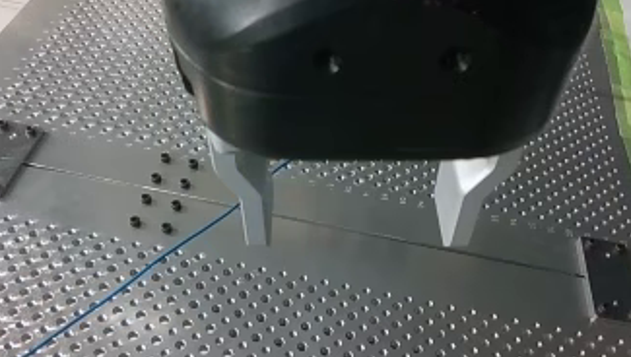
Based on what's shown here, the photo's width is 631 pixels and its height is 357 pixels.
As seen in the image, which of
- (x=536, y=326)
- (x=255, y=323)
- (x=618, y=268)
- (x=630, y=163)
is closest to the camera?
(x=255, y=323)

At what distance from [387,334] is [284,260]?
0.386 feet

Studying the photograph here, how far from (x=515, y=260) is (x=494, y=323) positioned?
84 mm

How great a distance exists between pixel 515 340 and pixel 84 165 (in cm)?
45.3

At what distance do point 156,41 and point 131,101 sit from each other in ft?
0.399

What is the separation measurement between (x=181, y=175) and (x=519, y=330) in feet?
1.193

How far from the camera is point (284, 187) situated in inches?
24.44

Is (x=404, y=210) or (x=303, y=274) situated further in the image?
(x=404, y=210)

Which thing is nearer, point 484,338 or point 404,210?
point 484,338

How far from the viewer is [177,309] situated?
0.506m

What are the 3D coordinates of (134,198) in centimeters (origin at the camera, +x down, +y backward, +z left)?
(2.0, -58.4, 17.9)

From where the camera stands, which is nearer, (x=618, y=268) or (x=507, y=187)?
(x=618, y=268)

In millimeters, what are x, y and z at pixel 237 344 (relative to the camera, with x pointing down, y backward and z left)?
(140, -489, 65)

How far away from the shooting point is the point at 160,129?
2.158 ft

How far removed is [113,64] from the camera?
722 millimetres

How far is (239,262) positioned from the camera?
21.56 inches

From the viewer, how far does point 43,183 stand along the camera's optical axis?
0.582 metres

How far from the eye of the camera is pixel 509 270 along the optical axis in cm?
58.4

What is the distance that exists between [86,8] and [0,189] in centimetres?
33.0

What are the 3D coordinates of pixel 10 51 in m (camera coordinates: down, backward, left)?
(-0.151, -0.712, 0.363)

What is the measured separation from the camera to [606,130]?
0.762m

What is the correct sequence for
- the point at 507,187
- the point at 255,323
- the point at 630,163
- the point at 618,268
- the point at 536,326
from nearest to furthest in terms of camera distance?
the point at 255,323, the point at 536,326, the point at 618,268, the point at 507,187, the point at 630,163

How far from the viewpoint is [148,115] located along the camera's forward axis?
670mm
